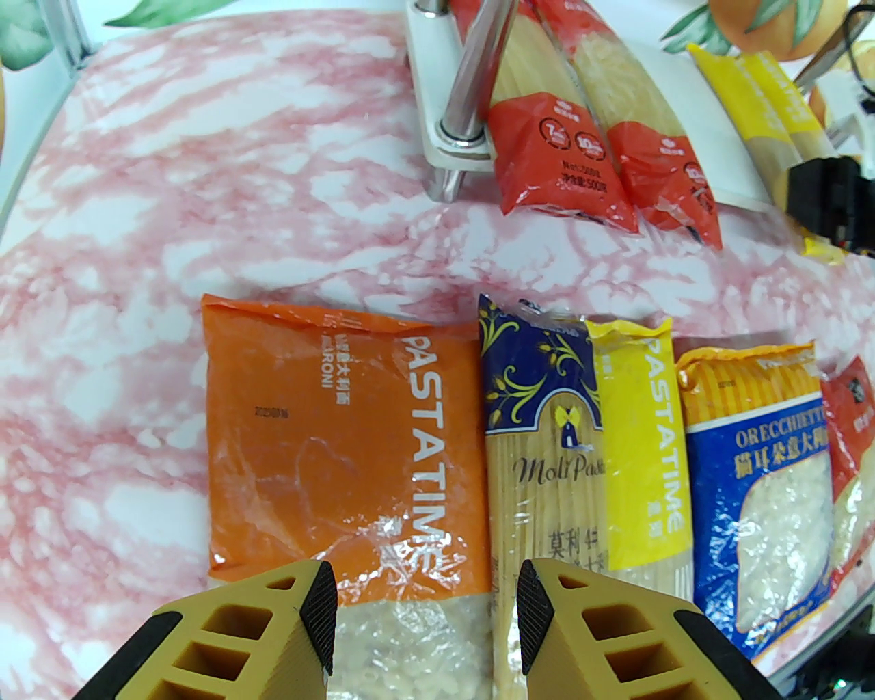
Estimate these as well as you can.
Input: quick one: does the red pack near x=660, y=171 move right or left to get to the orange bag near x=344, y=421?
Output: left
Input: On the screen, to get to the orange bag near x=344, y=421, which vertical direction does the red pack need to take?
Output: down
